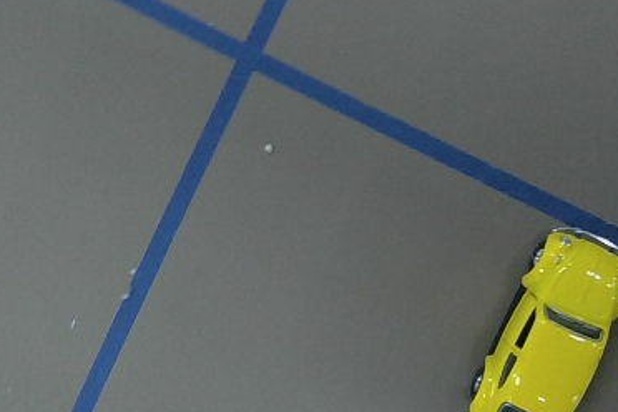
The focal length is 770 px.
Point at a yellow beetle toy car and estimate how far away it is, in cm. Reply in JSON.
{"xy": [577, 288], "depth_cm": 35.4}
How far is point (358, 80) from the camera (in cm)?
37.7
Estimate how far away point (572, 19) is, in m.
0.373
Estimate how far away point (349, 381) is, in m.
0.388
